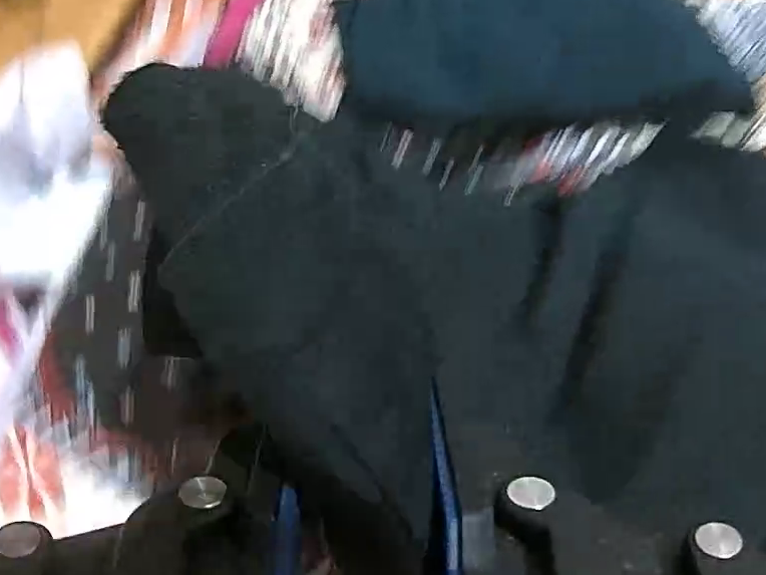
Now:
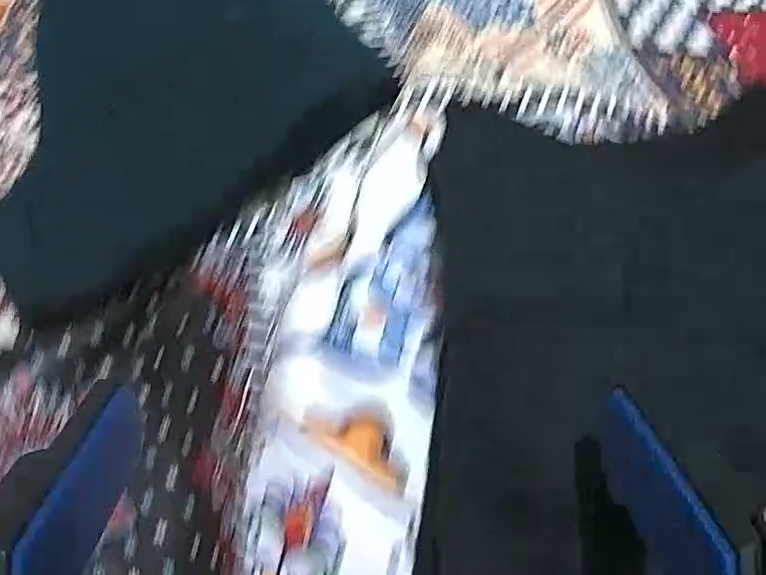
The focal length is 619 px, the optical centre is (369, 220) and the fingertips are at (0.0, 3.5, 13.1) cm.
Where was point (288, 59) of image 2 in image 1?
[655, 36]
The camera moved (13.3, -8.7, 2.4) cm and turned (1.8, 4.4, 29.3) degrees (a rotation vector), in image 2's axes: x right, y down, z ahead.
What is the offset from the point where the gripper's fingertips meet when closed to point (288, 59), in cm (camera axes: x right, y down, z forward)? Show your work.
Same point in image 1: (655, 36)
Lens distortion: too large to triangulate
Depth by eye ≈ 33.6 cm
Right of the camera ≈ -4.6 cm
Down from the camera ≈ -9.0 cm
Offset = (right, down, depth) − fingertips = (-4.6, -9.0, 33.6) − (0.0, 3.5, 13.1) = (-4.6, -12.5, 20.5) cm
Between the fingers? no
